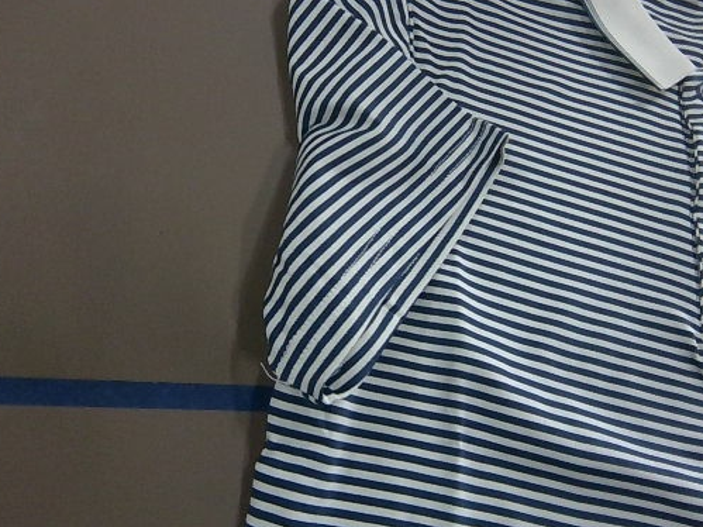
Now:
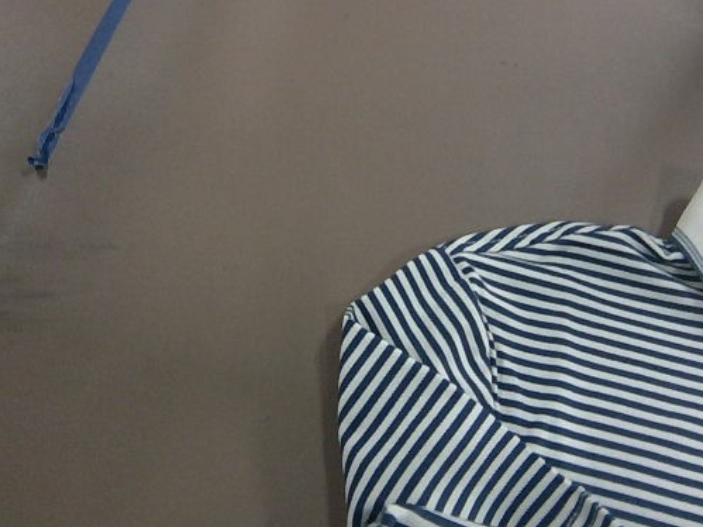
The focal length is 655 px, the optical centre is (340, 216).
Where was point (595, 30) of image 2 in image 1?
out of view
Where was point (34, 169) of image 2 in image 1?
out of view
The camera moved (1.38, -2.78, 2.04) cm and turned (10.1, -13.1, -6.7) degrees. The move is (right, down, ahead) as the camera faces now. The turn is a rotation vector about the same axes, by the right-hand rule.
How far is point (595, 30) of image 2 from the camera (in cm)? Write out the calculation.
Match in image 1: out of view, so can't triangulate
Estimated depth ~ 37.7 cm
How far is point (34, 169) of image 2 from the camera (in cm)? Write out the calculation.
Match in image 1: out of view, so can't triangulate
Estimated depth ~ 30.3 cm
